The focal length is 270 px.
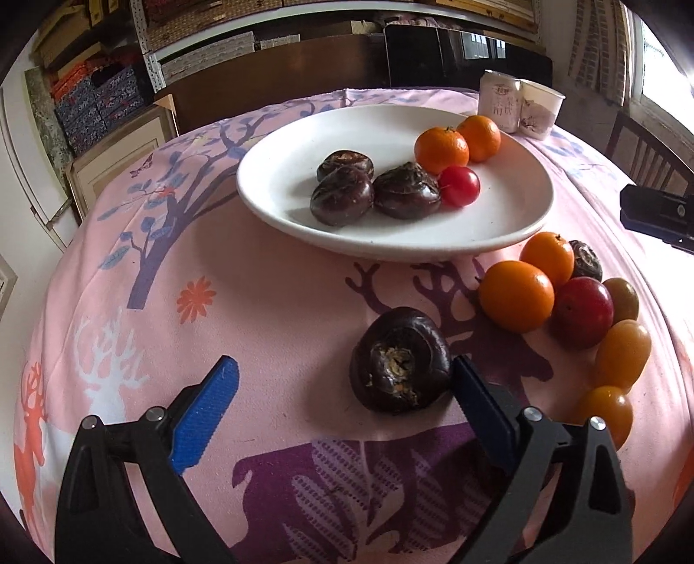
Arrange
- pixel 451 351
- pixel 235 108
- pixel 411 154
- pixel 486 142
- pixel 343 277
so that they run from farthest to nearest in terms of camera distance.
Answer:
pixel 235 108 → pixel 411 154 → pixel 486 142 → pixel 343 277 → pixel 451 351

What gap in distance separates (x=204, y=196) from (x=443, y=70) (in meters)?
1.11

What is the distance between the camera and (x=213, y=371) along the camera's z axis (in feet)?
0.31

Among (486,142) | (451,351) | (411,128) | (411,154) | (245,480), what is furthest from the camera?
(411,128)

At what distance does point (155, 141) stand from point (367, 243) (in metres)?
1.14

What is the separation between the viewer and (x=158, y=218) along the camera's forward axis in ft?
0.74

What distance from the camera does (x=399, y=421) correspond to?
103mm

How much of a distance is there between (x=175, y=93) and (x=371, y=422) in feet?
4.01

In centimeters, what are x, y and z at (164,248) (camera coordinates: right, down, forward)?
(-15.5, -3.3, 19.3)

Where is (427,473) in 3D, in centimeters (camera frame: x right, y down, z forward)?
(3.5, 7.8, 8.7)

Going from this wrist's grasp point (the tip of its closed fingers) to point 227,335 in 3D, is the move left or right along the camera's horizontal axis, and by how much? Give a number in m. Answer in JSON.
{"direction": "left", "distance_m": 0.064}

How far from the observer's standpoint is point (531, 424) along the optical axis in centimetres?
5.7

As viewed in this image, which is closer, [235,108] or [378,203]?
[378,203]

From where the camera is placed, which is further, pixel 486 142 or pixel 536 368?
pixel 486 142

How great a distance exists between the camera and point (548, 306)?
3.97 inches

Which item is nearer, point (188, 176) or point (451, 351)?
point (451, 351)

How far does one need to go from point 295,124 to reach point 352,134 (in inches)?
2.50

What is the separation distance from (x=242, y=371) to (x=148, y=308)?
97 mm

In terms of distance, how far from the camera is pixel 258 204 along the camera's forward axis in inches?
5.60

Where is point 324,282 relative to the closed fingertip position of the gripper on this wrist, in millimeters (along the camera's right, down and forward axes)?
(-11, -37, 22)

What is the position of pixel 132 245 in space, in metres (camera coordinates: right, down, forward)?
(-0.209, -0.040, 0.203)

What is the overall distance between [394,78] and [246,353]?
3.641ft

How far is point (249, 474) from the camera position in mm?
92

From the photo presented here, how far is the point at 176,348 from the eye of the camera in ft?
0.44

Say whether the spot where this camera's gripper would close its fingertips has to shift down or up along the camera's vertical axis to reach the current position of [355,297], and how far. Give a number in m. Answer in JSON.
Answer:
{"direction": "up", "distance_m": 0.028}

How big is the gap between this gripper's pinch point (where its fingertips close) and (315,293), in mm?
39

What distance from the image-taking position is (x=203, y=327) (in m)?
0.14
